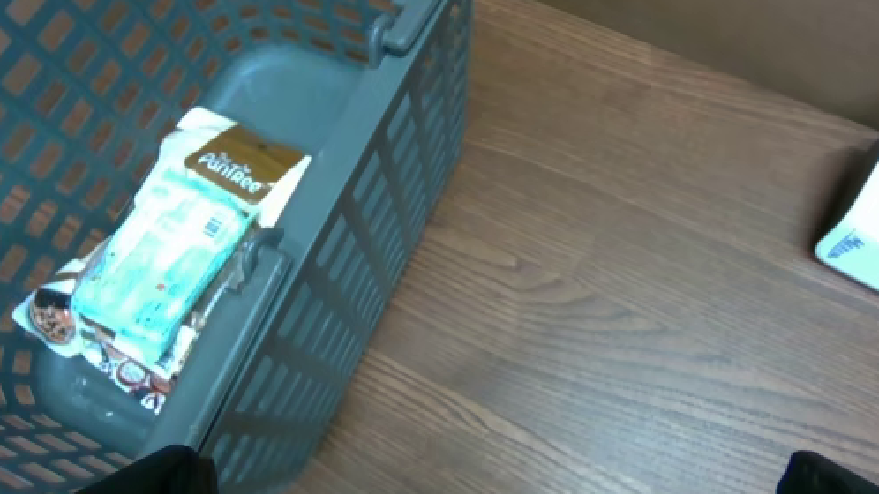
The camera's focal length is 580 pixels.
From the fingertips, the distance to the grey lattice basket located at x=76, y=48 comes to 43.9 cm.
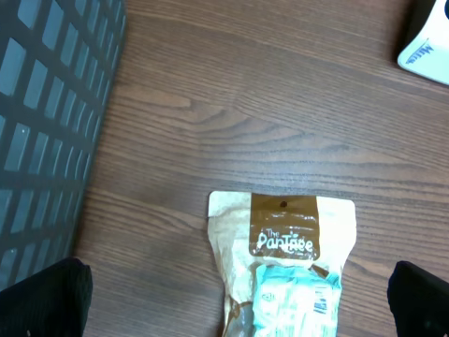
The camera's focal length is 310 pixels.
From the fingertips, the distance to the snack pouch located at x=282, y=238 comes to 20.9 cm.
